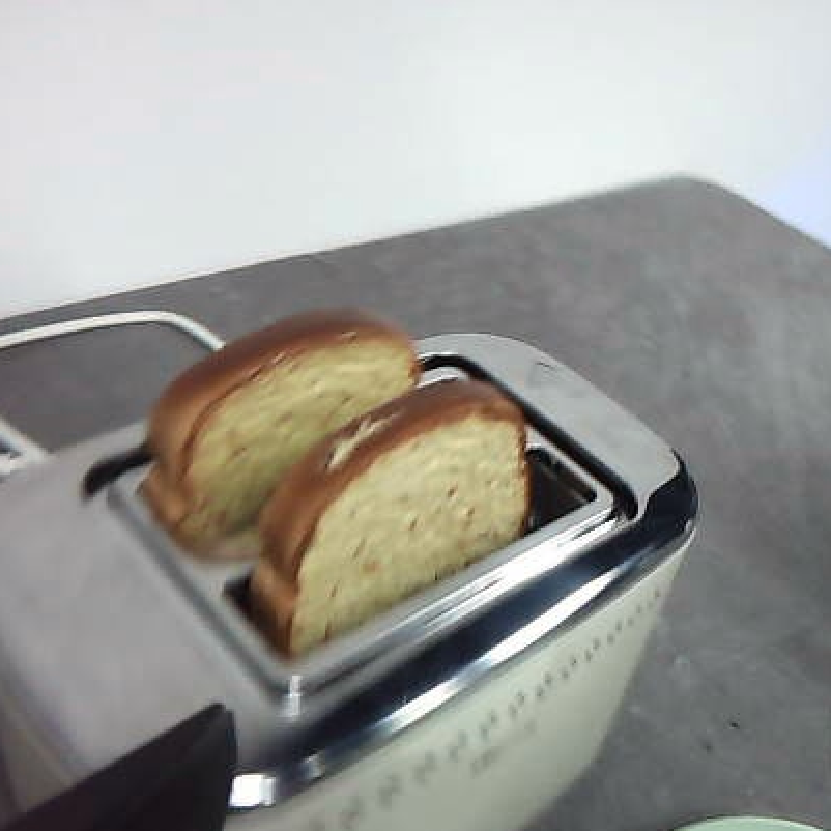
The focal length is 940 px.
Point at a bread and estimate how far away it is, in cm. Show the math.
Position in the image: (415, 488)
Edges: (251, 579), (523, 432)
Size in the image = √((523 - 251)² + (579 - 432)²) = 309 px
Actual size ≈ 10.4 cm
Depth = focal length · actual size / size in the image = 940 · 10.4 / 309 = 31.6 cm
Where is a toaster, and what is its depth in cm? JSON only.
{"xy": [403, 747], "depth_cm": 28.1}
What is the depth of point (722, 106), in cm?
112.2
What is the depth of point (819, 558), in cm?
65.7
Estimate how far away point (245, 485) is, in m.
0.32
